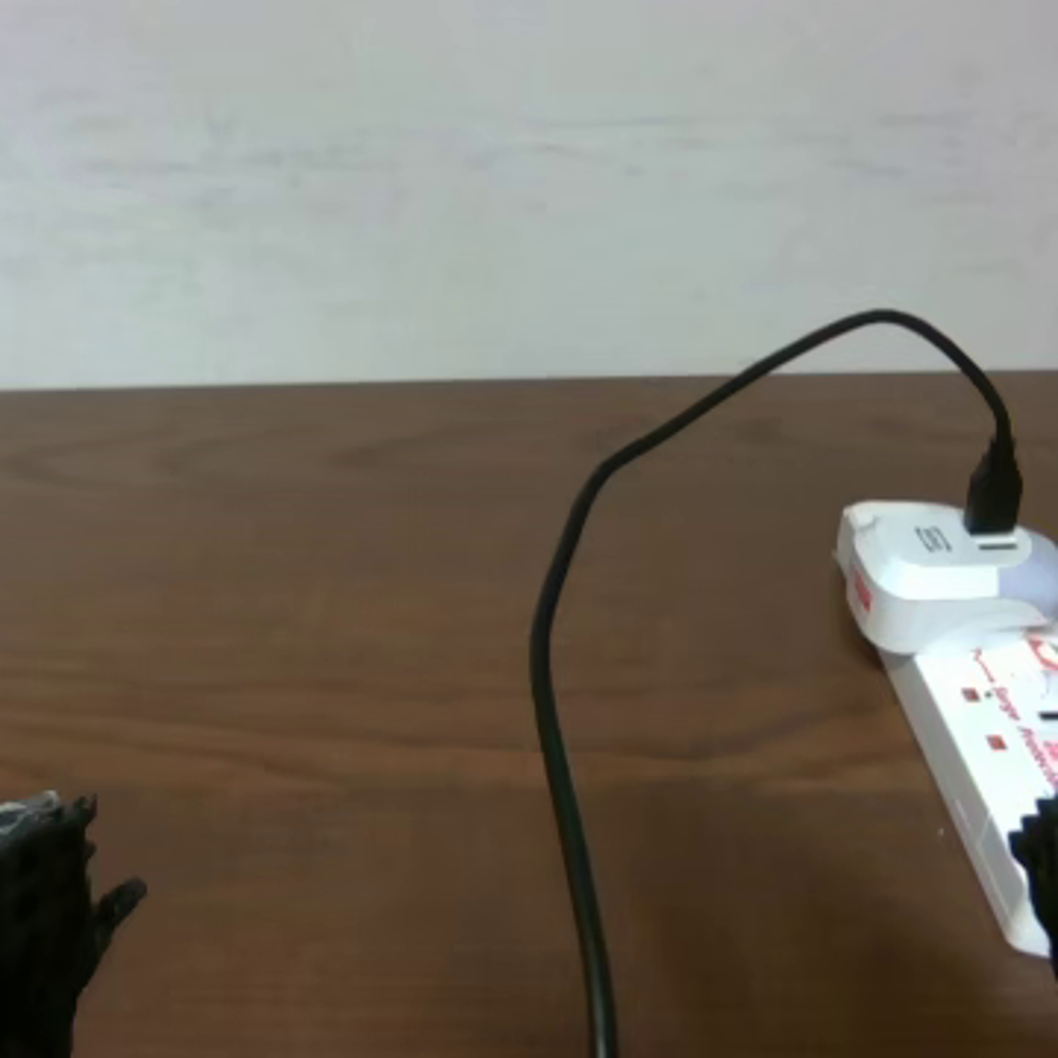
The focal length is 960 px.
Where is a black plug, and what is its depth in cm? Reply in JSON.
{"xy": [994, 498], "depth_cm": 33.3}
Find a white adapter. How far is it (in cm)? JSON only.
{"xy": [953, 592], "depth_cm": 32.8}
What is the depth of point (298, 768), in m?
0.33
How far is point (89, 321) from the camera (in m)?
0.61
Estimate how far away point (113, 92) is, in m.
0.54
